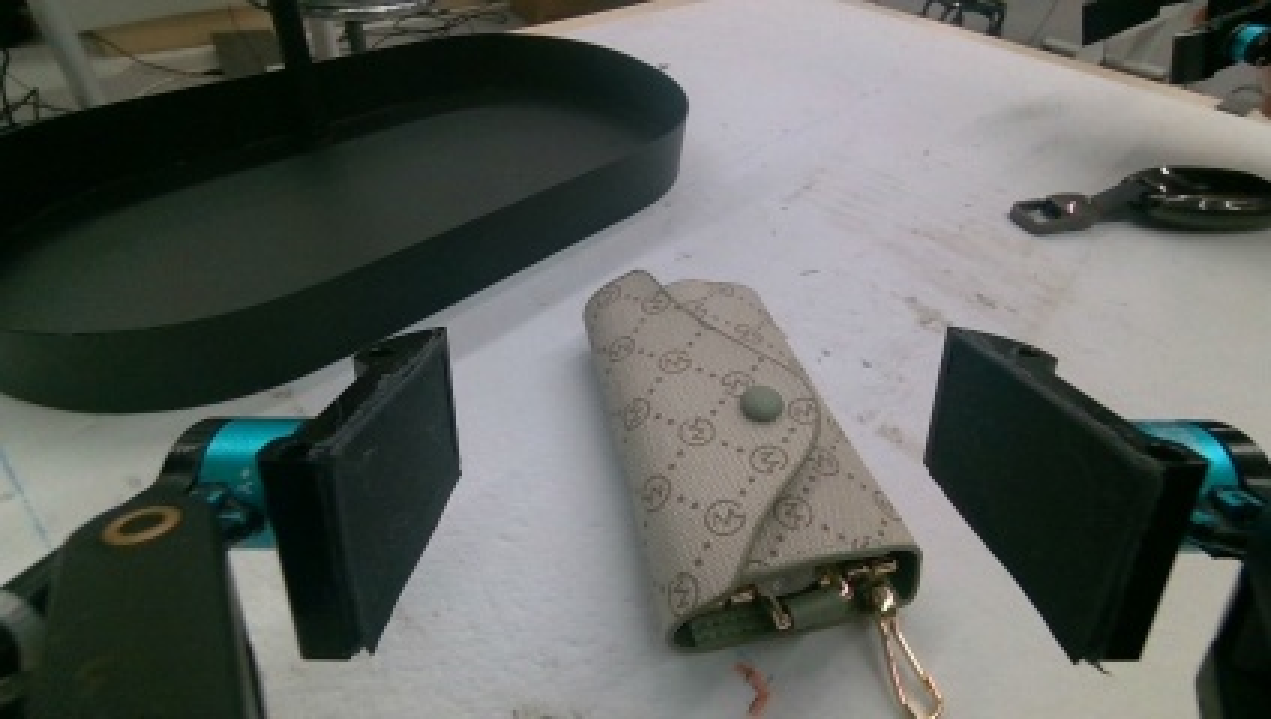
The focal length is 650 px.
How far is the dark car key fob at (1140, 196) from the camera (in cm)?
33.1
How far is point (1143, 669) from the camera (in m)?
0.147
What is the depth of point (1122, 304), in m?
0.264
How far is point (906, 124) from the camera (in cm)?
40.3
